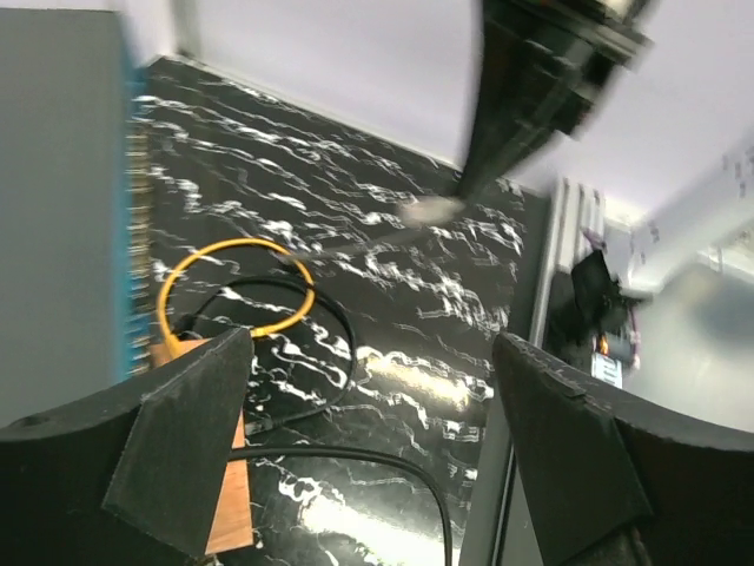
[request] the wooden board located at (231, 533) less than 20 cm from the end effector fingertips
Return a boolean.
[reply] False
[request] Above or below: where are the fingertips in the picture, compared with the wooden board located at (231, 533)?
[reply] Above
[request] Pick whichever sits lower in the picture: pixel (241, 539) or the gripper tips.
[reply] Pixel (241, 539)
